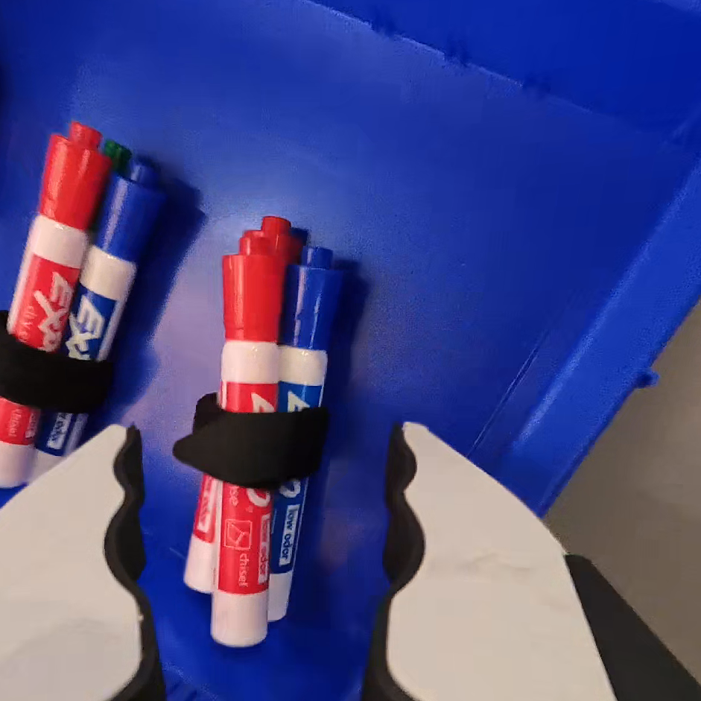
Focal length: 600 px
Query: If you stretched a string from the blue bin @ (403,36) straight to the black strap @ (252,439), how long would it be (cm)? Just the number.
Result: 12.3
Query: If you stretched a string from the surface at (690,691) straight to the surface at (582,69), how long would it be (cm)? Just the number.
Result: 14.6
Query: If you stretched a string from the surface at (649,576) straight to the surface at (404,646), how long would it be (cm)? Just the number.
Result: 14.3
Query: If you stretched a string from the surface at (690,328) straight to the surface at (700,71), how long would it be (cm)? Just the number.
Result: 6.3
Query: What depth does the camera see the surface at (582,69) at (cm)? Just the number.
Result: 17.2
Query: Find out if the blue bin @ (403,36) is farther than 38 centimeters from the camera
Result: No.
